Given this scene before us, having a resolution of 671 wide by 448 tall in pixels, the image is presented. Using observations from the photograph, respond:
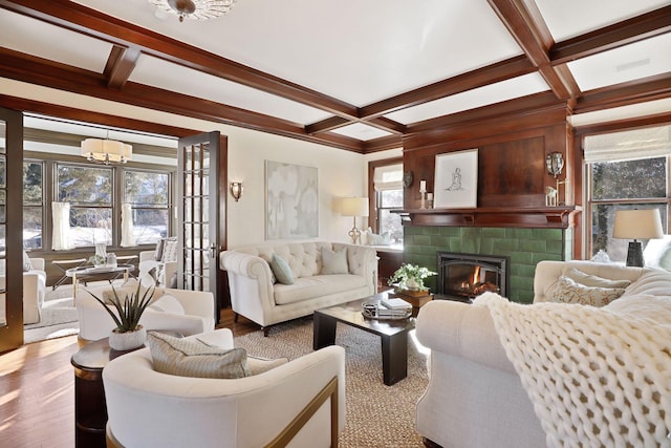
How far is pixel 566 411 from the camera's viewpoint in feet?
3.51

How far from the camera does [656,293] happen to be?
1587mm

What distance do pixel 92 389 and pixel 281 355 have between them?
1551 millimetres

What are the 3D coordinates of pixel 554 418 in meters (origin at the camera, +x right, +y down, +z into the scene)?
(0.71, 0.63, 1.09)

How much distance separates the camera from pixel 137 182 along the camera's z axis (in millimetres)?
6938

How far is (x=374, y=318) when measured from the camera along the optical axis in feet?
9.17

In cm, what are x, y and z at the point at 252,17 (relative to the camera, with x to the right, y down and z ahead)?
(-58, -145, 236)

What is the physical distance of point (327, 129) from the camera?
4863 mm

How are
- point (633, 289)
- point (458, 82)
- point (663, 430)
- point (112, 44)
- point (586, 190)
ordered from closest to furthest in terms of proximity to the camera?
point (663, 430)
point (633, 289)
point (112, 44)
point (458, 82)
point (586, 190)

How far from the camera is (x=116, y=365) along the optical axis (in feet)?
3.75

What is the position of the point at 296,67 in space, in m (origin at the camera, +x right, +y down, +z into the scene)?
(-0.37, -1.45, 3.13)

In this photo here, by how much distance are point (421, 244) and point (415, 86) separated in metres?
2.29

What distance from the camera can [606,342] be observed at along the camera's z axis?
40.9 inches

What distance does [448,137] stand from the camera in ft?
15.4

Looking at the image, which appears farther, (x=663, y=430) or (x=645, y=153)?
(x=645, y=153)

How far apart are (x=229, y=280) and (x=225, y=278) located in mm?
360

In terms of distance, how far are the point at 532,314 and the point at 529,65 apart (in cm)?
255

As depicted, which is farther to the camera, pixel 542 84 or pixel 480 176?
pixel 480 176

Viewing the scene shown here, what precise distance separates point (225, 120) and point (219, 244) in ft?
5.30

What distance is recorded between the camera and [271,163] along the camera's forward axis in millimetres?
4805

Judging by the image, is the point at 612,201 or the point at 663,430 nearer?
the point at 663,430

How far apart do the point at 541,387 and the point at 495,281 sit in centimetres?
349

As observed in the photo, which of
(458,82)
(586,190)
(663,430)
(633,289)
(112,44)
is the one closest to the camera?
(663,430)
